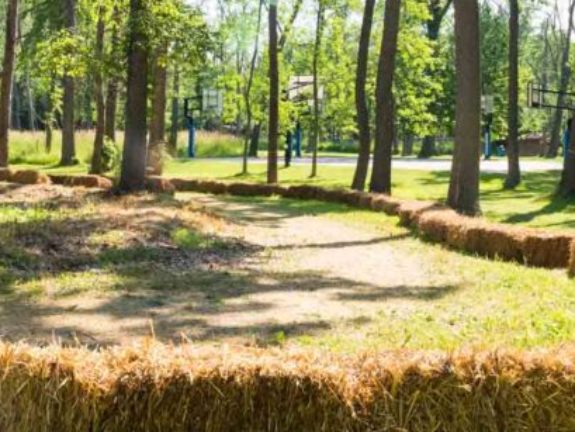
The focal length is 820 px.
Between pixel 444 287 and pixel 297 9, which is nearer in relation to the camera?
pixel 444 287

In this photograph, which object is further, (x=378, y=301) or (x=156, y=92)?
(x=156, y=92)

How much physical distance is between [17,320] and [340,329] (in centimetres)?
289

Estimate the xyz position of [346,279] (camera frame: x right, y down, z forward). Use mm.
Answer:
(692, 748, 10379)

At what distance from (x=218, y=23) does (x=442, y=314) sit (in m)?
48.4

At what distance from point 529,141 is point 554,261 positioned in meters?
53.3

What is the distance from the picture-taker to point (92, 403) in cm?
437

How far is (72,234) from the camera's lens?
449 inches

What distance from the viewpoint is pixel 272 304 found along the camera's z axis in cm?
865

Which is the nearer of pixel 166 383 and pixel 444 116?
pixel 166 383

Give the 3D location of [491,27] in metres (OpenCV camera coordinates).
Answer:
(15.33, -14.40, 63.00)

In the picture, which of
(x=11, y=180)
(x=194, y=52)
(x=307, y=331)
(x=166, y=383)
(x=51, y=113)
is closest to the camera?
(x=166, y=383)

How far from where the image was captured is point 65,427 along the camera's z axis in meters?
4.39

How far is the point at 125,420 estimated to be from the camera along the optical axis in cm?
446

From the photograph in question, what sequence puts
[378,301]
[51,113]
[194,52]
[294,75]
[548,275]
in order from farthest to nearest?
1. [294,75]
2. [51,113]
3. [194,52]
4. [548,275]
5. [378,301]

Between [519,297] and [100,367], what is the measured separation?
599 centimetres

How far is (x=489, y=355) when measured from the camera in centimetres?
492

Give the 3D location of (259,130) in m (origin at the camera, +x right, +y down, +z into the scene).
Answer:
(-2.05, -6.08, 57.59)

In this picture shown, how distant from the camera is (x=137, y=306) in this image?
8244mm

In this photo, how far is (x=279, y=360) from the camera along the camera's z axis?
473 centimetres

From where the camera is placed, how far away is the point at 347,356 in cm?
494

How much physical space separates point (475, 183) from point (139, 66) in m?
6.99

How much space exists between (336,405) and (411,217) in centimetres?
1107
